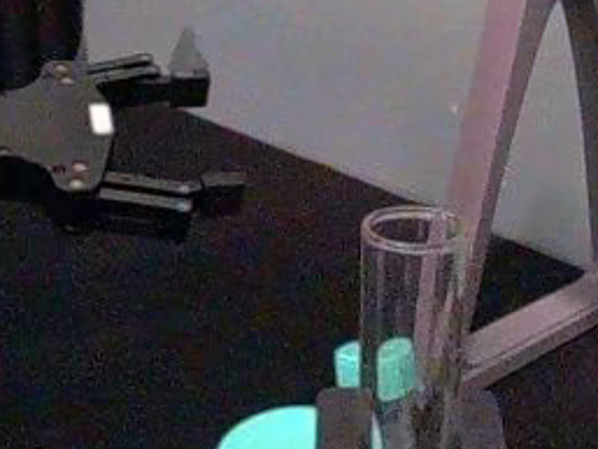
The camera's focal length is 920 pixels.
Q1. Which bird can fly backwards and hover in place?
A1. The hummingbird

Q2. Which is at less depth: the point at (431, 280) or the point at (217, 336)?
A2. The point at (431, 280).

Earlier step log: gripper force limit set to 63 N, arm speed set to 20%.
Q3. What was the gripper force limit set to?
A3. The gripper force limit was set to 63 N.

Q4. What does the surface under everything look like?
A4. It's a plain black surface, with a light grey wall behind it.

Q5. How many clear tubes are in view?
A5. There is one clear tube.

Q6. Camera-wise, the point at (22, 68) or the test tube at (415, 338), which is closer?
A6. The test tube at (415, 338).

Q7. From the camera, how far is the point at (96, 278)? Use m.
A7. 0.562 m.

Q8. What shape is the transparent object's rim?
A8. The rim is round.

